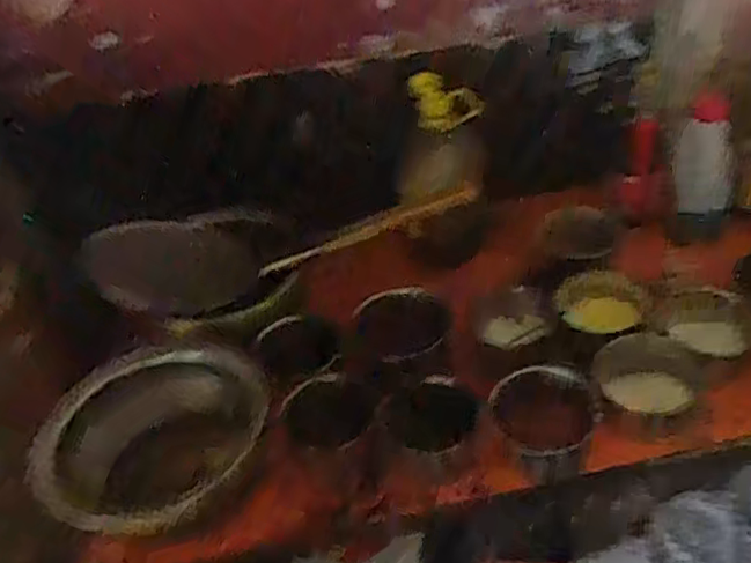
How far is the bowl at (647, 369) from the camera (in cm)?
105.2
